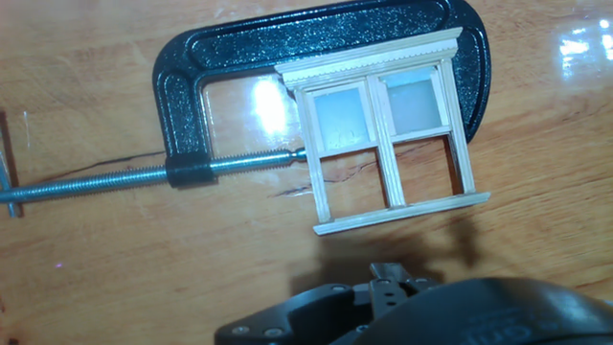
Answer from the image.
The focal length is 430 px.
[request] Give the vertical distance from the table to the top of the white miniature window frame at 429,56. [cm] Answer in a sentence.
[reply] It reaches 4 cm.
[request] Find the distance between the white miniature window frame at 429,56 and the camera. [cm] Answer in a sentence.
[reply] The white miniature window frame at 429,56 sits about 37 cm away.
